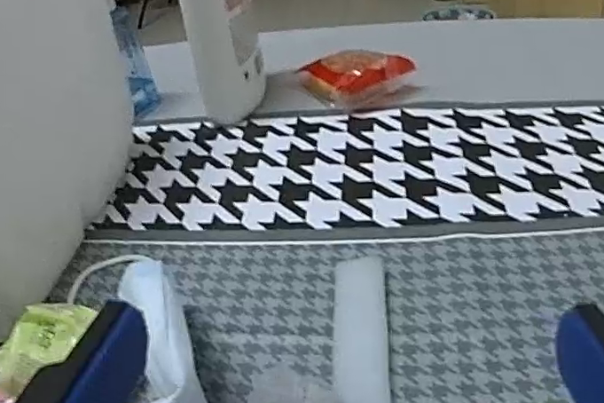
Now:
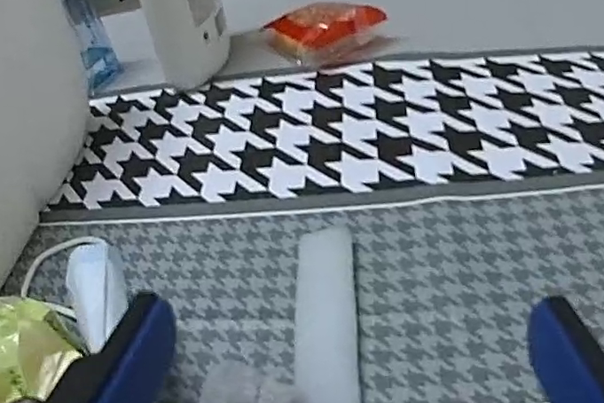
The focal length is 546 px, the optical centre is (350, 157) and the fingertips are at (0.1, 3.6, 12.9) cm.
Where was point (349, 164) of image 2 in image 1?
[379, 201]
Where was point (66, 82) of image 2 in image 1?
[114, 109]
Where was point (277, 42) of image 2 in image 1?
[311, 84]
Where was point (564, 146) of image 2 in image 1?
[574, 192]
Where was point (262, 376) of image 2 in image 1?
[307, 382]
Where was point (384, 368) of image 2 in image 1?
[412, 381]
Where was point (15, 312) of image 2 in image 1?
[73, 318]
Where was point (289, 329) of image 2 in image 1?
[327, 345]
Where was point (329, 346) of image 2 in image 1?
[363, 360]
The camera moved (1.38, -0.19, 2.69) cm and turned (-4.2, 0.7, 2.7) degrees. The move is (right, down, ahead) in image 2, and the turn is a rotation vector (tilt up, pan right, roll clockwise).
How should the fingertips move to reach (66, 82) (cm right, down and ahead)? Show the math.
In image 1: (114, 109)
Lens distortion: too large to triangulate
Depth ≈ 28.2 cm
Right of the camera ≈ -16.4 cm
Down from the camera ≈ -4.3 cm
From the fingertips = (right, down, depth) - fingertips = (-16.4, -4.3, 28.2) - (0.1, 3.6, 12.9) = (-16.5, -7.9, 15.3) cm
Would closing now pinch that exact spot? no
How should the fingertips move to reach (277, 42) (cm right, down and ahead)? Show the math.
In image 1: (311, 84)
Lens distortion: too large to triangulate
Depth ≈ 36.8 cm
Right of the camera ≈ -5.0 cm
Down from the camera ≈ -7.9 cm
From the fingertips = (right, down, depth) - fingertips = (-5.0, -7.9, 36.8) - (0.1, 3.6, 12.9) = (-5.1, -11.5, 23.9) cm
Would closing now pinch that exact spot? no
